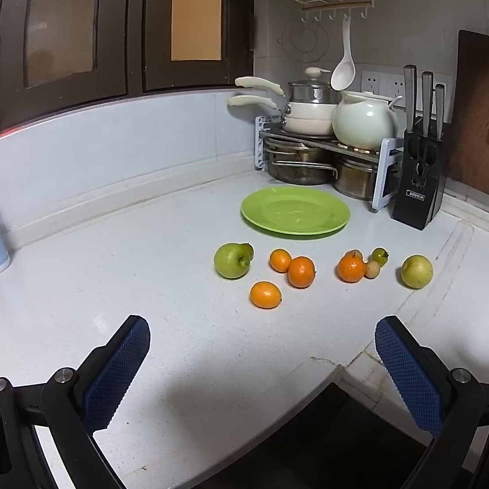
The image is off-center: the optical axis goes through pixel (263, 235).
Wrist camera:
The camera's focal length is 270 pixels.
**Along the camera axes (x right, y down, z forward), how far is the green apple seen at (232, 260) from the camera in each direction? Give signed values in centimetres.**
(-4.0, 2.7, 36.5)

